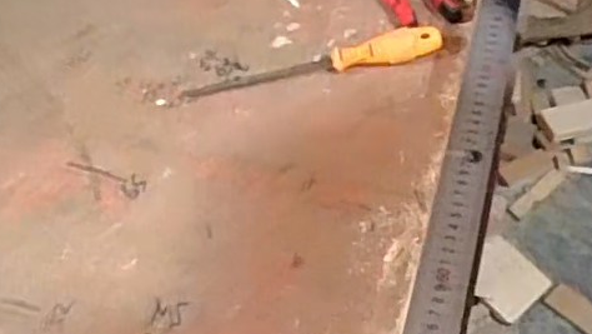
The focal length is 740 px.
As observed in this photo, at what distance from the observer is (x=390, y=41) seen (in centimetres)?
70.0

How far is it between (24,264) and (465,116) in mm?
383

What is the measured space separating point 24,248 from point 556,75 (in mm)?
1397

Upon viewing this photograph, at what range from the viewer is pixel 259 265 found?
0.605 m

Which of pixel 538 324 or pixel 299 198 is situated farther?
pixel 538 324

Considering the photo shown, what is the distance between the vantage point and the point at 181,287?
0.599m

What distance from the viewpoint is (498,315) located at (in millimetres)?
1402

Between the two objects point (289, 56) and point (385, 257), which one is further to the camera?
point (289, 56)

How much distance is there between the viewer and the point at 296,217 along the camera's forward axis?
62.8 cm

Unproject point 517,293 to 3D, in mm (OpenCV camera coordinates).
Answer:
(432, 247, 1421)

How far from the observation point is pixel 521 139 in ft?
5.296

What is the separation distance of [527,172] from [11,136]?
3.786 feet

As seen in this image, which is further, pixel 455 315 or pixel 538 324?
pixel 538 324

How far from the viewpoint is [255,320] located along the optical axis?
1.882 feet

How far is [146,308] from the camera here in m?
0.594

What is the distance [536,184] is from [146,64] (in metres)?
1.061

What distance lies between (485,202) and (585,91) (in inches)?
50.31

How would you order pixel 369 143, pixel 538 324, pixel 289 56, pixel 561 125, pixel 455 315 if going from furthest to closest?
pixel 561 125, pixel 538 324, pixel 289 56, pixel 369 143, pixel 455 315

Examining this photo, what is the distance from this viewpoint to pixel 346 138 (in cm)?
66.1

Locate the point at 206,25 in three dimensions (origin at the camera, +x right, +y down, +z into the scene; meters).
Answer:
(-0.092, -0.147, 0.780)

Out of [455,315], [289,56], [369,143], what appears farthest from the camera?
[289,56]

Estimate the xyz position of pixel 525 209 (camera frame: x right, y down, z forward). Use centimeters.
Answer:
(48.5, 9.0, 154.0)

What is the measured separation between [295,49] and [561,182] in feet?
3.349
